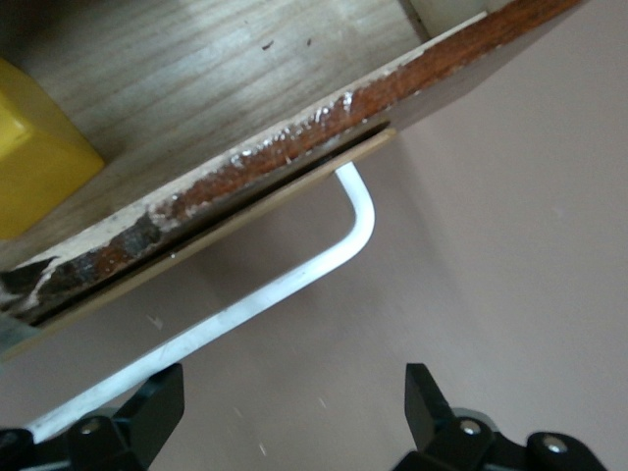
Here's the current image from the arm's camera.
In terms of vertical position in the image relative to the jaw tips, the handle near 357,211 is further up.
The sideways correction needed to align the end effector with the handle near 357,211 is 2.7 cm to the right.
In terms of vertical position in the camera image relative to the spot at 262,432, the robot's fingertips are further up.
